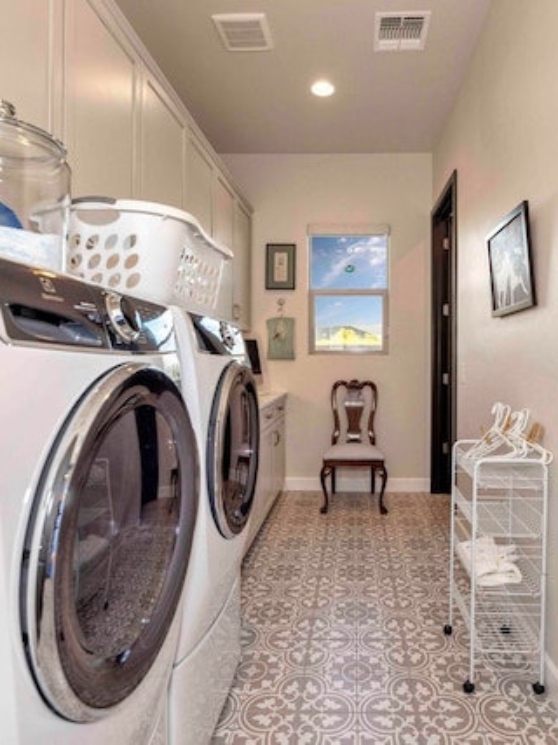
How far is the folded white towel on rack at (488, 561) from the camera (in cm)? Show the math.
Endpoints: (457, 556), (518, 556)
Actual span ~ 22.0 cm
Span in pixels = 518 - 457 = 61 px
Focal length ~ 460 px
Distance from the camera = focal length * actual span / span in pixels = 460 * 22.0 / 61 = 165.9 cm
